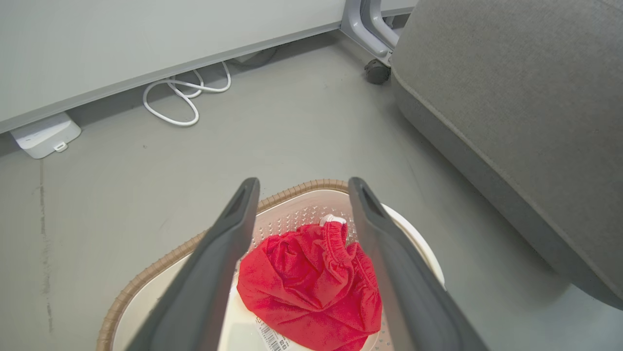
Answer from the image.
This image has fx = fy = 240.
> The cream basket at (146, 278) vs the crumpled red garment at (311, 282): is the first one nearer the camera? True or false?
True
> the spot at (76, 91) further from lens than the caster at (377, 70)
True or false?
False
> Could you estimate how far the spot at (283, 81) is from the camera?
Roughly 59.5 centimeters
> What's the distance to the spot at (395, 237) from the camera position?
Roughly 7.1 centimeters
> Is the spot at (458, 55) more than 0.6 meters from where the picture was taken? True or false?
False
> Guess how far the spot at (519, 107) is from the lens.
Roughly 30.5 centimeters
